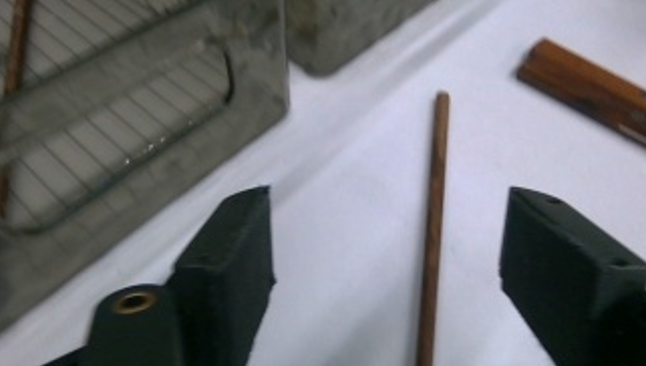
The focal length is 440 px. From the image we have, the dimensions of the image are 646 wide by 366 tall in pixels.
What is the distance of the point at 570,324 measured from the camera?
0.07 meters

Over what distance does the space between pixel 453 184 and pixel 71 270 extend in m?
0.15

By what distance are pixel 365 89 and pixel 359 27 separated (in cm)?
3.1

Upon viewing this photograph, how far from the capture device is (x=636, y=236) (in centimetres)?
17.8

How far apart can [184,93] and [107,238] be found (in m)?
0.08

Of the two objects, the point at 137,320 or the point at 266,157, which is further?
the point at 266,157

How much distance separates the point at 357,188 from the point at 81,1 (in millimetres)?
194

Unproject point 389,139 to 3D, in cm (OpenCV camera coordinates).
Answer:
(3.2, -2.0, 20.5)

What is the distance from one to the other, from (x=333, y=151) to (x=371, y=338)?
85 mm

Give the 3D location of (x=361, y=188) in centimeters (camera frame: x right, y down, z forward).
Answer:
(1.7, 0.2, 19.0)

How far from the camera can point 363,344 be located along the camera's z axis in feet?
0.50

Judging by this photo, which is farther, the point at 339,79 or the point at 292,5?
the point at 339,79

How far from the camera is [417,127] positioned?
21.0 cm

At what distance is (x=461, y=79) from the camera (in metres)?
0.23

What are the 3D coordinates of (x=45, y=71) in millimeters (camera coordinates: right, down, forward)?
(-136, -55, 223)

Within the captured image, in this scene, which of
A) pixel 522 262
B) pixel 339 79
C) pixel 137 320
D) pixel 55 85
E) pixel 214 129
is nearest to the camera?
pixel 137 320

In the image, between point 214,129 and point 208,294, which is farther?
point 214,129

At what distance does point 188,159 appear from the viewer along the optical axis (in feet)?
0.56

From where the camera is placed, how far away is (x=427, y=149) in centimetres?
20.3

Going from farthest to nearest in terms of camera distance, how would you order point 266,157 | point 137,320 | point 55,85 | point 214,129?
point 266,157 > point 214,129 > point 55,85 > point 137,320

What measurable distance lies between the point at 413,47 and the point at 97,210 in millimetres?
178

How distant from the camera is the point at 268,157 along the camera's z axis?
19.7 centimetres

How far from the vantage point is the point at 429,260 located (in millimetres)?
169
